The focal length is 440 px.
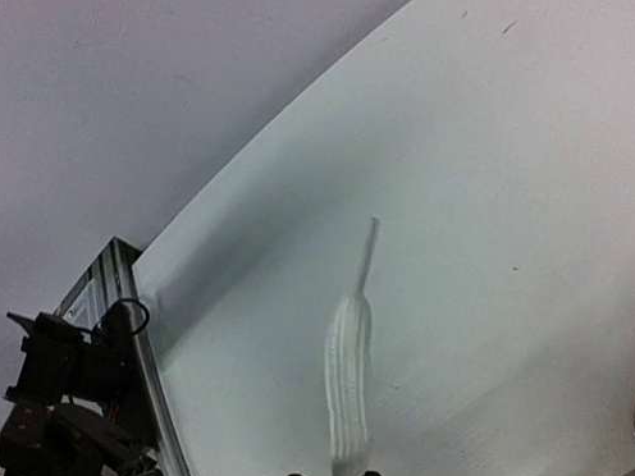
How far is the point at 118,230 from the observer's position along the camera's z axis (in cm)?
55.3

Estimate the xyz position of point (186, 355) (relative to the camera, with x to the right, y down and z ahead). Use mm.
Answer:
(-135, 118, 428)

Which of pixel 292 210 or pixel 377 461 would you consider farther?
pixel 292 210

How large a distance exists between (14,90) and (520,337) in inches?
20.66

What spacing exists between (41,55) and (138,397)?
37.3cm

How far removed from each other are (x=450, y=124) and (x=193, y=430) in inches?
14.39

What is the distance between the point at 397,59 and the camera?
445 millimetres

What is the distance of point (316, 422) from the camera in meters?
0.315

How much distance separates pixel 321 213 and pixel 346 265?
65 mm

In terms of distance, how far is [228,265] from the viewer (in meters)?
0.447

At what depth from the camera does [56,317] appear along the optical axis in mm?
379

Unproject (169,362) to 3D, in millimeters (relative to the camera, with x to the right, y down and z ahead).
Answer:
(-157, 130, 437)

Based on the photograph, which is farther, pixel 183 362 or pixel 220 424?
pixel 183 362

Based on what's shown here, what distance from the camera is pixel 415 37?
44.7cm

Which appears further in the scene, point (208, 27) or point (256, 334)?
point (208, 27)

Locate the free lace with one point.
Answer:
[350, 355]

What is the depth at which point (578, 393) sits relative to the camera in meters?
0.224

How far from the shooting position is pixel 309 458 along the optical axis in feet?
0.998
